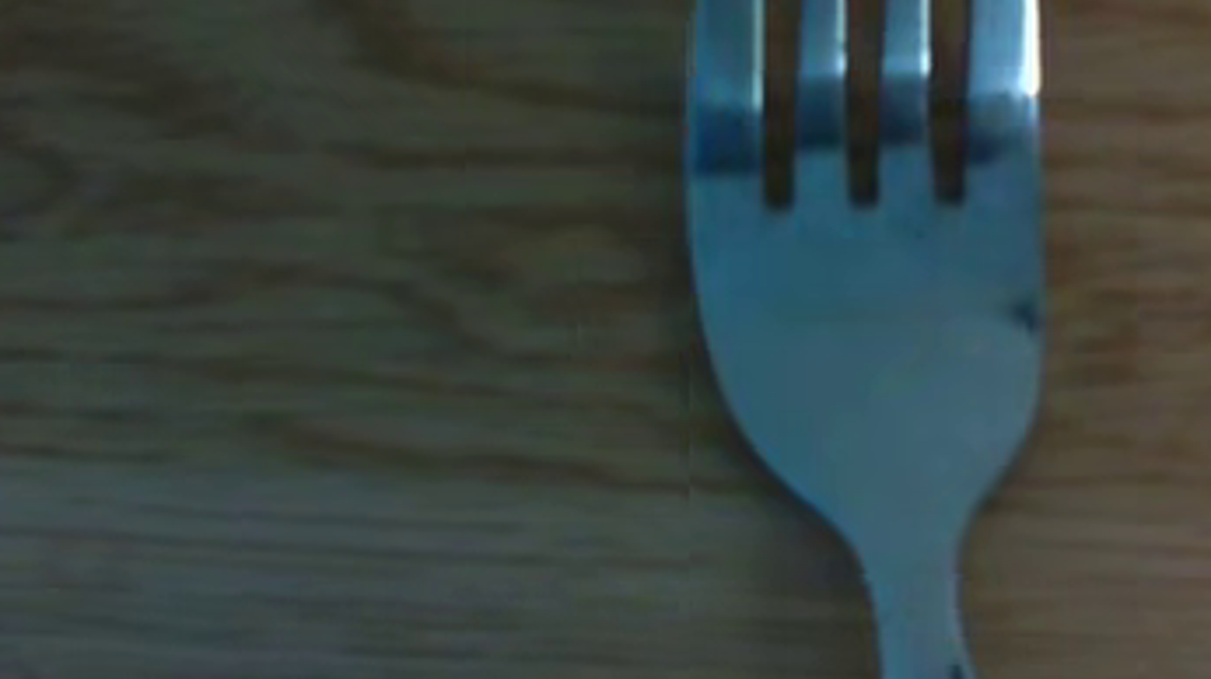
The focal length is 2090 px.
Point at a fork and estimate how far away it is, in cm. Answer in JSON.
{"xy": [869, 295], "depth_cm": 16.3}
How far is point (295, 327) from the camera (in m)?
0.167
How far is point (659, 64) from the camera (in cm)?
17.3
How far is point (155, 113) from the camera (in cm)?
17.2
